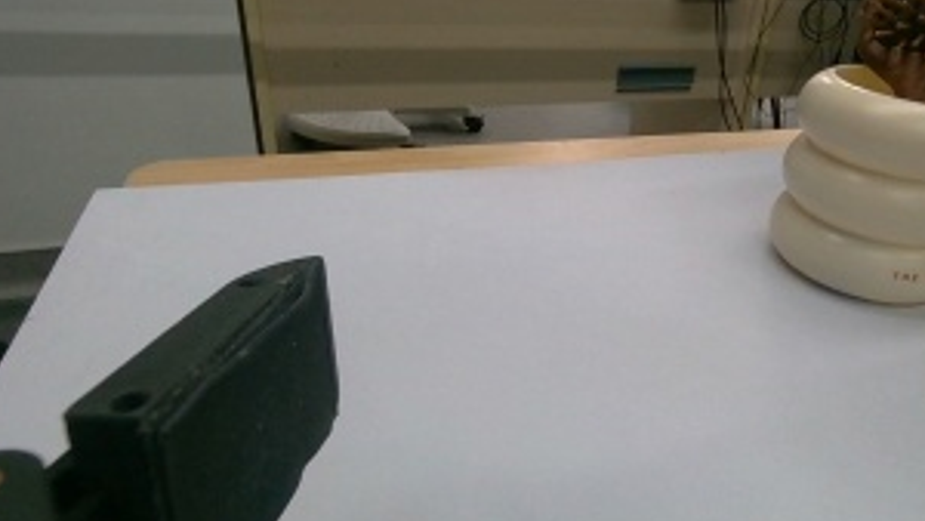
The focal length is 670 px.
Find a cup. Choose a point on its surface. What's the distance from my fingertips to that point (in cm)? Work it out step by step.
Where the fingertips would meet: at (622, 288), depth ≈ 11.4 cm
Cup: at (898, 211), depth ≈ 30.3 cm
Forward = object depth - fingertip depth = 30.3 - 11.4 = 18.9 cm
Right of the fingertips ≈ 14.2 cm
Down from the fingertips ≈ -2.3 cm
Total distance = √(forward² + right² + down²) = √(18.9² + 14.2² + (-2.3)²) = 23.8 cm
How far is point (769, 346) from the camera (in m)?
0.29
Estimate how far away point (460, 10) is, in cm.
141.5
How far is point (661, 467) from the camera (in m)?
0.23
